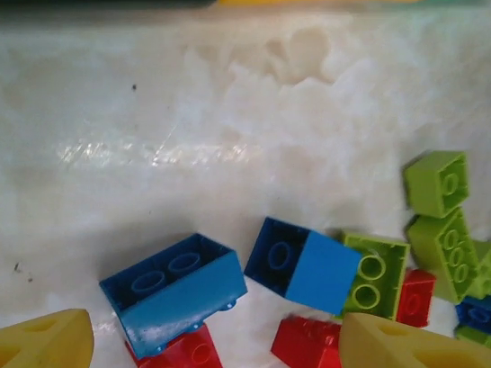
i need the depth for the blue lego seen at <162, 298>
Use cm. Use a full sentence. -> The z-distance from the camera to the blue lego seen at <162, 298> is 12.1 cm.
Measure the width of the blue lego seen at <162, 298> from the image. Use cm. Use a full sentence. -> Width-wise, the blue lego seen at <162, 298> comes in at 4.7 cm.
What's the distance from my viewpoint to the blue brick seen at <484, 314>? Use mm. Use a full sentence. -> From the viewpoint of this photo, the blue brick seen at <484, 314> is 268 mm away.
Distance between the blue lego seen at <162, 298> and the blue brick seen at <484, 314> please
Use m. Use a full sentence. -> The vector from the blue lego seen at <162, 298> to the blue brick seen at <484, 314> has a length of 0.274 m.
